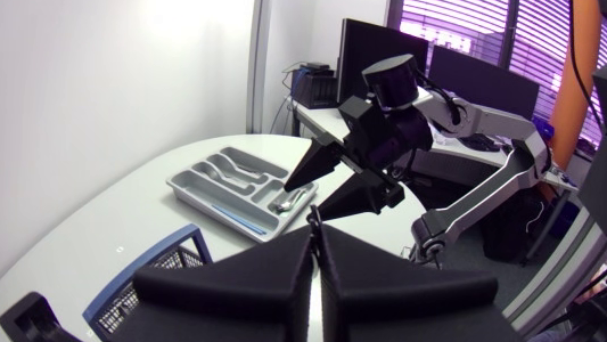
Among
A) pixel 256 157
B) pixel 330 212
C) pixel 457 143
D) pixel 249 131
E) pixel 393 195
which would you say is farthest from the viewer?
pixel 457 143

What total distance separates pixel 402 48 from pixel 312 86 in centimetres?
58.9

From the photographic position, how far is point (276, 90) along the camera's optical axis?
1720mm

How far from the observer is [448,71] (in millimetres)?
1430

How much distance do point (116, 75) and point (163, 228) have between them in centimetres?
49.2

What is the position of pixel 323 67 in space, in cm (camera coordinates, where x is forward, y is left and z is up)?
(143.7, -11.7, 60.9)

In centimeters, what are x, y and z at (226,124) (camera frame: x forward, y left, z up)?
(129.5, 40.7, 23.9)

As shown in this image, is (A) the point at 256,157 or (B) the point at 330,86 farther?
(B) the point at 330,86

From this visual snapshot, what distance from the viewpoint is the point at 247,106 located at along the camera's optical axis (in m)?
1.088

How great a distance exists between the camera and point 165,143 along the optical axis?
0.926 metres

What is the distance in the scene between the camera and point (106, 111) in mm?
614

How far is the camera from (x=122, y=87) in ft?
2.121

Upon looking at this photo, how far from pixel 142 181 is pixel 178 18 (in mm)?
600

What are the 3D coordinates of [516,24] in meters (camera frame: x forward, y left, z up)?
(1.478, -1.958, 1.353)

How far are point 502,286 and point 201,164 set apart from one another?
73.75 inches

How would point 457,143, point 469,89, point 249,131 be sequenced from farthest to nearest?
point 469,89 → point 457,143 → point 249,131

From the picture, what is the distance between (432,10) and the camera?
1.806 m

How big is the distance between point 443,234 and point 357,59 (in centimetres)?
107.9

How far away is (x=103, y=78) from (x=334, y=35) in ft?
6.358

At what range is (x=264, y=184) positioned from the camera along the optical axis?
715 mm

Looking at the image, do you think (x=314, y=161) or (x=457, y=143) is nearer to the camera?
(x=314, y=161)

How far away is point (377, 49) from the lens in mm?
1259
